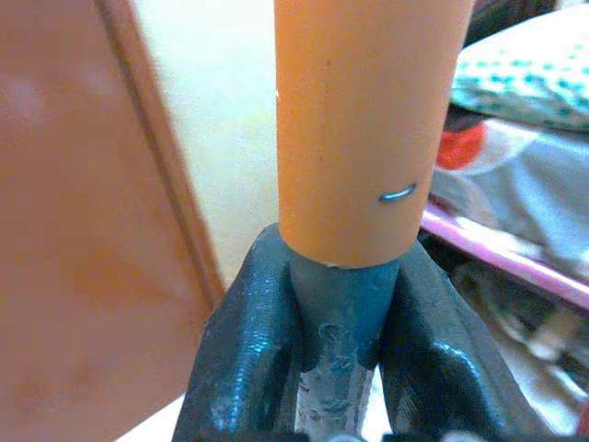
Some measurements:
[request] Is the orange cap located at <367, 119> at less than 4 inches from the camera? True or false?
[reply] True
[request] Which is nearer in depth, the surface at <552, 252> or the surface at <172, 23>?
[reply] The surface at <172, 23> is closest.
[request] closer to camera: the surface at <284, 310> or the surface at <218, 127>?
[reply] The surface at <284, 310> sits closer.
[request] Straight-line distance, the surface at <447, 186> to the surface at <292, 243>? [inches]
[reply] About 30.9 inches apart.
